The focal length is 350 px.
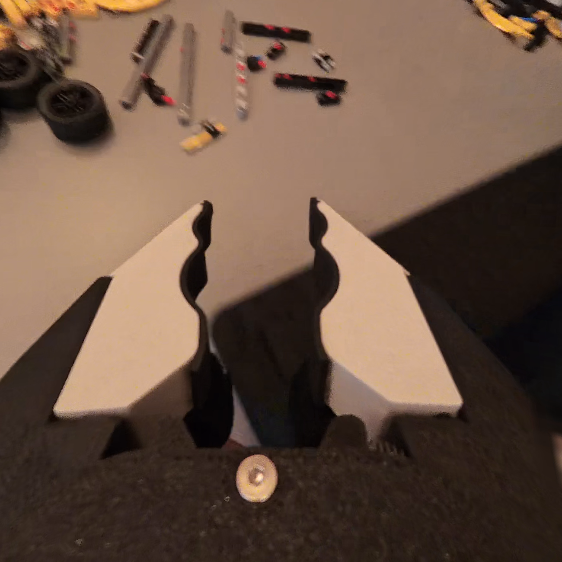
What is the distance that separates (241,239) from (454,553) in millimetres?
217

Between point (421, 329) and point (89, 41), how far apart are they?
13.95 inches

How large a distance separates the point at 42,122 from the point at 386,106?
0.985 ft

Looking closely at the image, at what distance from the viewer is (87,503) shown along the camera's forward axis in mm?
50

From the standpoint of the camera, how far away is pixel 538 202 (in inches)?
11.67

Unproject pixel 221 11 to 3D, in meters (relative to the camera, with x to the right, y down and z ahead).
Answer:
(-0.061, -0.274, 0.320)

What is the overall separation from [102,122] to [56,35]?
0.107 m

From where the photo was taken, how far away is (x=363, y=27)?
14.07 inches

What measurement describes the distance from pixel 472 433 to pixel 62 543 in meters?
0.063

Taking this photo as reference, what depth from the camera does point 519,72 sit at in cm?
38.8

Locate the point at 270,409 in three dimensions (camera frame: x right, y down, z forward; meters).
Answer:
(-0.007, 0.069, 0.203)

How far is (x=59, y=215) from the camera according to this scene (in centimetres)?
22.6

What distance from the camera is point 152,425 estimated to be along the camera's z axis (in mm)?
68

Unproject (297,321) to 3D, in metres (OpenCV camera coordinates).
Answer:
(0.009, 0.024, 0.220)

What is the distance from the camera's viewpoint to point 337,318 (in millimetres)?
83

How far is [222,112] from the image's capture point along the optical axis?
282mm

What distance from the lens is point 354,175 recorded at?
29.0 cm

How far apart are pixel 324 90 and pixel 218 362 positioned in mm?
262
